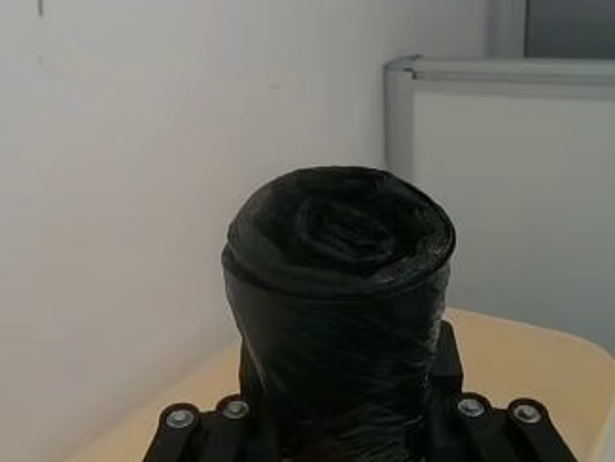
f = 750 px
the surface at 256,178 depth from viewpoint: 60.5 cm
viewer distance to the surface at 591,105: 68.5 cm
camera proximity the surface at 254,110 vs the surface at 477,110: the surface at 254,110
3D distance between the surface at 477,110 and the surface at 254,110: 26.0 cm
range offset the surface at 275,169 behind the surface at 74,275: 14.9 cm
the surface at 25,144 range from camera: 42.2 cm
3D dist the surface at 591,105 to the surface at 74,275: 48.0 cm
